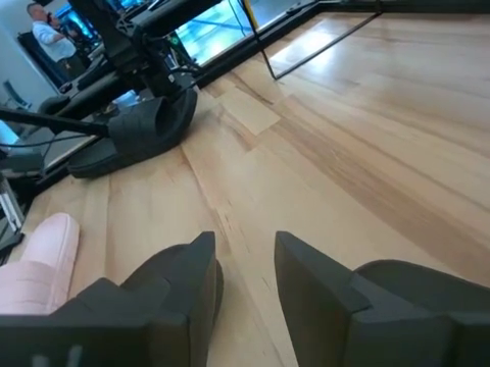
If the aim is to nudge the black slide located at x=149, y=128 so it ends up nearer the pink slide located at x=23, y=289, should the gripper contact the black slide located at x=149, y=128 on its right or left side from the camera's perspective?
[a] left
[b] right
[b] right
In a photo editor, should I drag the black slide located at x=149, y=128 right or left to bring it horizontally closer to the pink slide located at x=23, y=289?
[a] left
[b] right
[a] left
If they were exactly equal in size, which would fill more of the frame: the black slide located at x=149, y=128 or the pink slide located at x=23, y=289?
[a] the black slide
[b] the pink slide
[b] the pink slide
